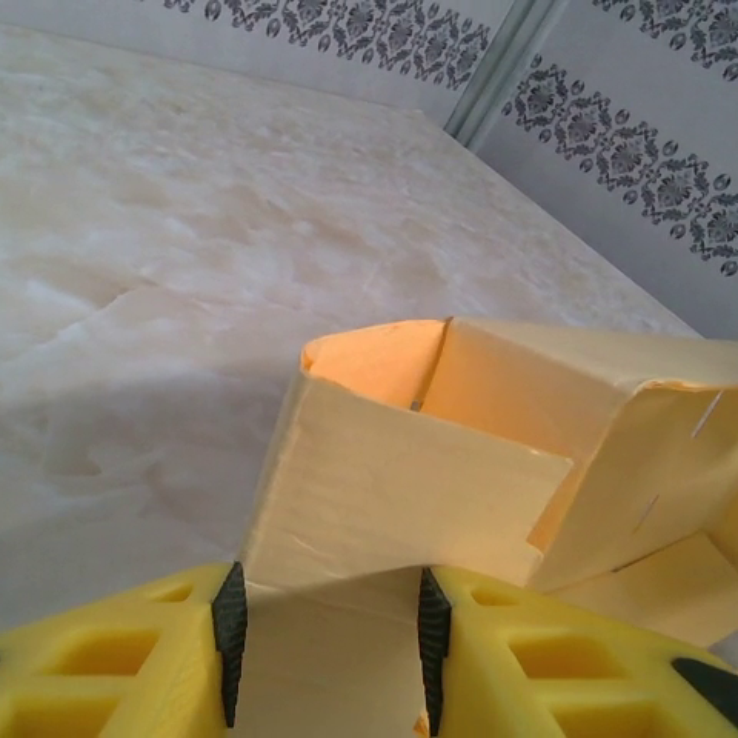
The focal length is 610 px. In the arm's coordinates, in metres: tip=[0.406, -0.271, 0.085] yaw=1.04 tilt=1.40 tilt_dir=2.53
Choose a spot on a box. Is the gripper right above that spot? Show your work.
Box: at (415, 477)
Spot straight below the gripper: (333, 594)
Gap right in the image ≈ 0.001 m
Gap up in the image ≈ 0.003 m
Image right, in the arm's axes = (cos(yaw), sin(yaw)) = (cos(1.04), sin(1.04)) = (0.506, 0.862)
Image up, in the arm's axes = (-sin(yaw), cos(yaw)) = (-0.862, 0.506)
Move = gap right · image right + gap up · image up = 0.001 · (0.506, 0.862) + 0.003 · (-0.862, 0.506) = (-0.002, 0.002) m
Goal = tip + move = (0.406, -0.271) + (-0.002, 0.002) = (0.404, -0.269) m
Distance to move = √((-0.002)² + 0.002²) = 0.003 m
Lined up (within 0.02 m)? 0.003 < 0.02, so yes
